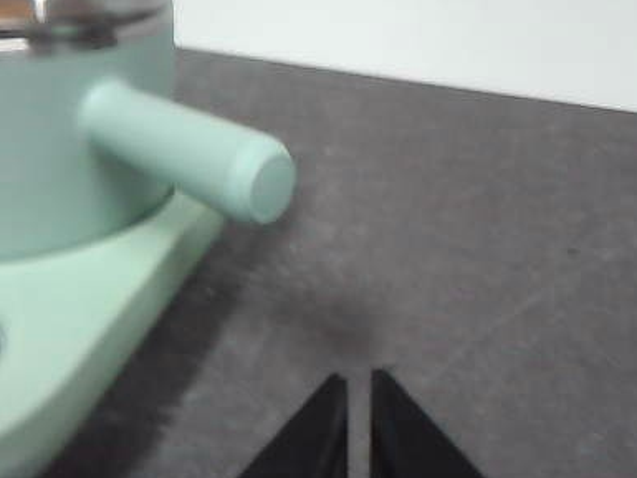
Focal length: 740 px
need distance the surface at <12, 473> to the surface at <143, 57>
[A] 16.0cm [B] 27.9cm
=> [A] 16.0cm
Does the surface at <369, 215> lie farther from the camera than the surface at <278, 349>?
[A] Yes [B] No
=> [A] Yes
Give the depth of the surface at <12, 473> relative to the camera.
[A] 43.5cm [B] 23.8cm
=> [B] 23.8cm
